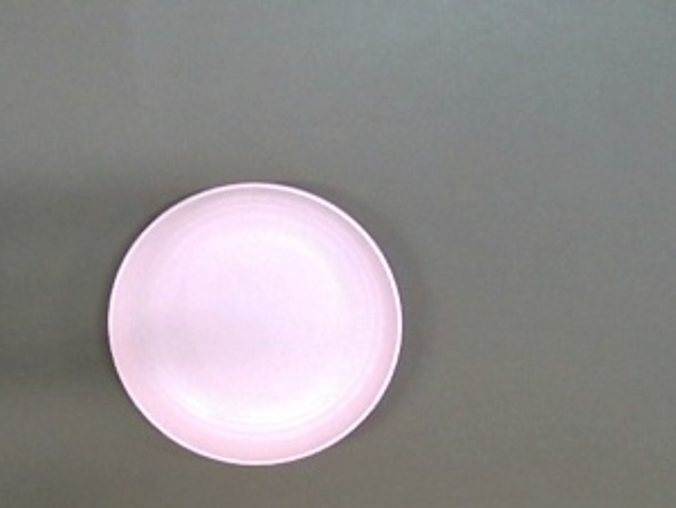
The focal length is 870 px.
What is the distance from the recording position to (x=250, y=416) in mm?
610

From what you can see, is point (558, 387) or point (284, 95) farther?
point (558, 387)

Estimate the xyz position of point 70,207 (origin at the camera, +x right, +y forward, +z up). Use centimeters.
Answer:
(-18.2, 58.4, 3.1)

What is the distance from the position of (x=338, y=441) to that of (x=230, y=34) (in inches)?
11.58

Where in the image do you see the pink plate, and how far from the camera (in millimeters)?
(252, 324), 598 millimeters

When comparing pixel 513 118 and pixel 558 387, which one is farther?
pixel 558 387

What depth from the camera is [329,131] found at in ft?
1.91

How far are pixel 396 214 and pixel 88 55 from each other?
0.23m

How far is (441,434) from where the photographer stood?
63.3 cm

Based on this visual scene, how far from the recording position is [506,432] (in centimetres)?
63.5

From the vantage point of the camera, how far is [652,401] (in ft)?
2.09

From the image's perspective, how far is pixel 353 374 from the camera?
1.987 feet

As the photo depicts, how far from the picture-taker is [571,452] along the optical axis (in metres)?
0.64

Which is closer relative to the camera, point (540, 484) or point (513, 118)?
point (513, 118)

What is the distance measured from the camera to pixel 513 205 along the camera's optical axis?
601mm

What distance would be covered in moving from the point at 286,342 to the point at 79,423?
163mm

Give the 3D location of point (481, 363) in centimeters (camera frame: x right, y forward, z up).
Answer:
(10.1, 62.3, -7.7)

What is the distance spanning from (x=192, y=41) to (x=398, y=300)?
220mm
